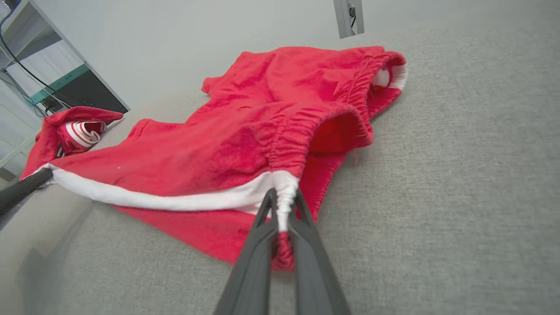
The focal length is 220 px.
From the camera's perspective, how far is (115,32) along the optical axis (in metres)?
0.723

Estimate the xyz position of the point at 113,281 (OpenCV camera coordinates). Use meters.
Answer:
(-0.130, 0.084, 0.163)

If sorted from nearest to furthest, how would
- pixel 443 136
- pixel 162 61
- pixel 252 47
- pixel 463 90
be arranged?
pixel 443 136 → pixel 463 90 → pixel 252 47 → pixel 162 61

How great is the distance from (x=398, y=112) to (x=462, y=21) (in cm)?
19.5

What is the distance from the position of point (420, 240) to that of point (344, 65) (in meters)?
0.168

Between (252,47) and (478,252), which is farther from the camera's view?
(252,47)

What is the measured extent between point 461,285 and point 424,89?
14.7 cm

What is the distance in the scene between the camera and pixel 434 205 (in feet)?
0.363

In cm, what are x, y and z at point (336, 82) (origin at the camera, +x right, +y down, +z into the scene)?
(4.9, -8.0, 18.7)

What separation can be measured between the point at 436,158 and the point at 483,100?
64 mm

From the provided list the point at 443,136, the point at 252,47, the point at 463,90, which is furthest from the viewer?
the point at 252,47

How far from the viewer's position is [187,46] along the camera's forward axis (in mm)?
708

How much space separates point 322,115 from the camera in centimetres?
11.1

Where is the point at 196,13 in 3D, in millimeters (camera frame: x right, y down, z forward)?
(-249, -480, 630)

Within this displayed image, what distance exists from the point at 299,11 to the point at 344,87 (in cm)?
54.3

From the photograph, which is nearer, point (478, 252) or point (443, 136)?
point (478, 252)

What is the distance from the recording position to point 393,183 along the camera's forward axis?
12.7 cm

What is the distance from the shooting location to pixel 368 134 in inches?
5.32

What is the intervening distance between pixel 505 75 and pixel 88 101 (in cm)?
208.1

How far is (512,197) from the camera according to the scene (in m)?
0.099

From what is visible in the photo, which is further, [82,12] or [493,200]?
[82,12]

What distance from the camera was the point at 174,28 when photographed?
67.3cm

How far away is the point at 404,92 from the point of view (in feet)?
0.579
